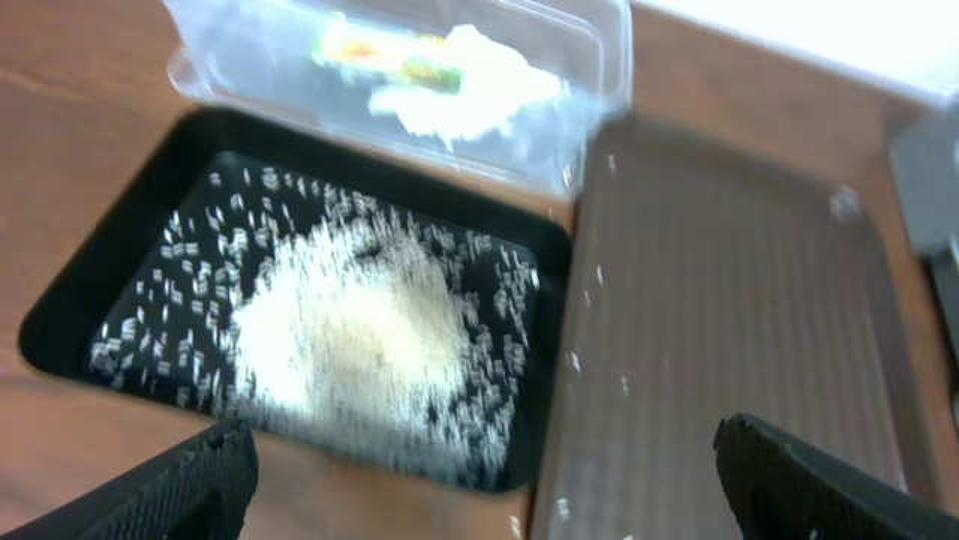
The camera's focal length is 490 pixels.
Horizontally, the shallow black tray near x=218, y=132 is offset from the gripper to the left.
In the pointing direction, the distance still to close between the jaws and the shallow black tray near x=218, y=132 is 10 in.
